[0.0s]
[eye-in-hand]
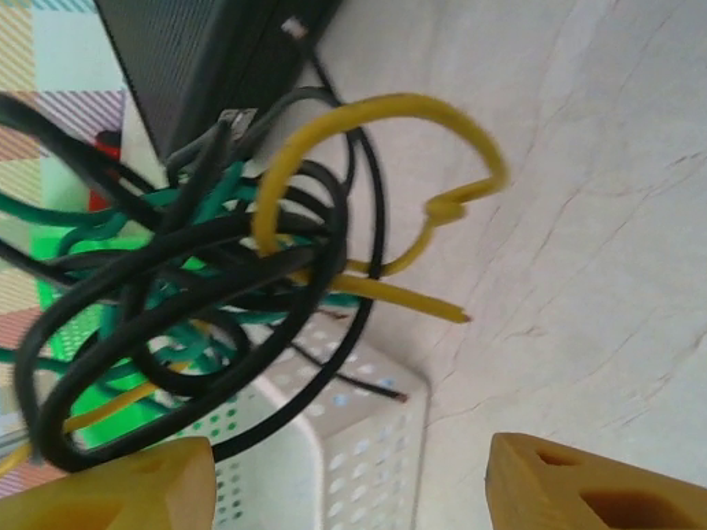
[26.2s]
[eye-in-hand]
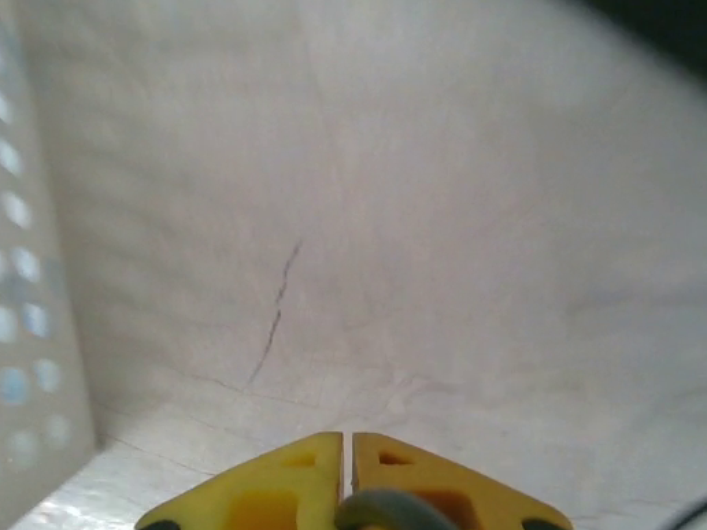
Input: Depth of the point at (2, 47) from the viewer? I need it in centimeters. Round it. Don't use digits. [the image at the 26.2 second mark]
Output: Fourteen centimetres.
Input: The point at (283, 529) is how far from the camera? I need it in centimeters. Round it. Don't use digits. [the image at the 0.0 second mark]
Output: Forty-eight centimetres.
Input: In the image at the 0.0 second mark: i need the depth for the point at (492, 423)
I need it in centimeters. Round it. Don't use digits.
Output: Twenty-seven centimetres.
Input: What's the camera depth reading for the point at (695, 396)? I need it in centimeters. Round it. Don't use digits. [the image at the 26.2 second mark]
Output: Sixteen centimetres.
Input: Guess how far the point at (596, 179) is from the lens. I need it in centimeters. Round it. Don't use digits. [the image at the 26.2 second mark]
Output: Sixteen centimetres.
